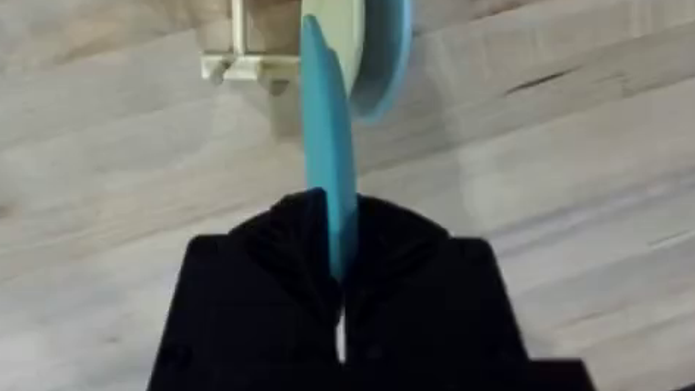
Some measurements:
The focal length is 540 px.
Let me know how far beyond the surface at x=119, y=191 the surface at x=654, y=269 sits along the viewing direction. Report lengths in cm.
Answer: 10.7
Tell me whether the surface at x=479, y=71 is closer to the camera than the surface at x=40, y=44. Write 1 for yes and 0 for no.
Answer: 0
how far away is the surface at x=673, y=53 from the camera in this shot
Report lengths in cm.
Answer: 42.0
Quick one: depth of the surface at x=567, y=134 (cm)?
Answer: 43.0
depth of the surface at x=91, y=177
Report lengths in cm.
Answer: 37.9
